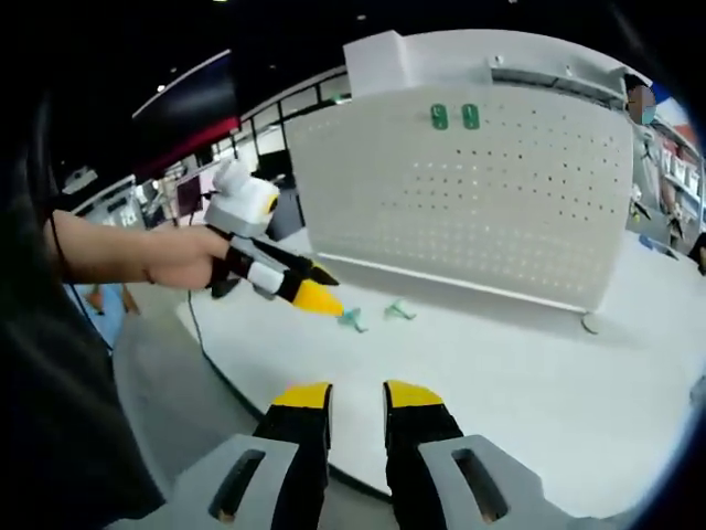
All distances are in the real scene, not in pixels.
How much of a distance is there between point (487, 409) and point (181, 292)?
32.34 inches

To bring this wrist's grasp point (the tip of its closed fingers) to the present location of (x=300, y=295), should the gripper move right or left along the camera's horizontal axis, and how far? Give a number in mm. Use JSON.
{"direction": "left", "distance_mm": 61}

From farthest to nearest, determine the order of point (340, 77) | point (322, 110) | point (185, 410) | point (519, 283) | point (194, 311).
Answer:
point (340, 77)
point (194, 311)
point (322, 110)
point (519, 283)
point (185, 410)

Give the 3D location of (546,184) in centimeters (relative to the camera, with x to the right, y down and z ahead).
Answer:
(29.2, -13.6, 25.2)

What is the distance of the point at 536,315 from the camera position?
32.2cm

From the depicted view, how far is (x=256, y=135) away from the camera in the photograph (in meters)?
4.364

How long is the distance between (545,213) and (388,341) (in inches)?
12.96

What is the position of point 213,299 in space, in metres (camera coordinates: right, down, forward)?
(-0.375, 0.069, 0.526)

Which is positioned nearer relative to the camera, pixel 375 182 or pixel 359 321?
pixel 359 321

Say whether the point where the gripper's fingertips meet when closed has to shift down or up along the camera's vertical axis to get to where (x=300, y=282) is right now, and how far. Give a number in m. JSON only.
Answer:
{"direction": "up", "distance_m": 0.048}

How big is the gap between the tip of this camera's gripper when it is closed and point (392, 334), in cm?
23.9

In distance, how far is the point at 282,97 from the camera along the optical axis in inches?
138.69

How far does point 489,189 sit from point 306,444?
39.5cm

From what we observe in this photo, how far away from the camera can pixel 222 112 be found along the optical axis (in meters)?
0.539

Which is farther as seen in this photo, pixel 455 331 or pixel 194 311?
pixel 194 311

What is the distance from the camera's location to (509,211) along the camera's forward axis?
31.4cm

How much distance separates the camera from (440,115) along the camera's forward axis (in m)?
0.296

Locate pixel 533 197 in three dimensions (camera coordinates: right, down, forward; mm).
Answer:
(277, -120, 277)

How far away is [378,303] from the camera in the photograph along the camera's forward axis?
0.430 metres

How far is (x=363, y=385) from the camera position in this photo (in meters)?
0.284

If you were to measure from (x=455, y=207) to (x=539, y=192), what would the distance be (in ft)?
0.509

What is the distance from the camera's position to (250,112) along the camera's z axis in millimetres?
4018

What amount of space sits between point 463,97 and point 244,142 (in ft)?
19.771

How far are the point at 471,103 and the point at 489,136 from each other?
0.060 m

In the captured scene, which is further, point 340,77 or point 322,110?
point 340,77

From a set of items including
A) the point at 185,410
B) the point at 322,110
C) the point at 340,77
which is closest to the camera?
the point at 185,410

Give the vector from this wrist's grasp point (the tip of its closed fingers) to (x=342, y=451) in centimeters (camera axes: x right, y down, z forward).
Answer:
(-2.8, 14.3, 7.8)
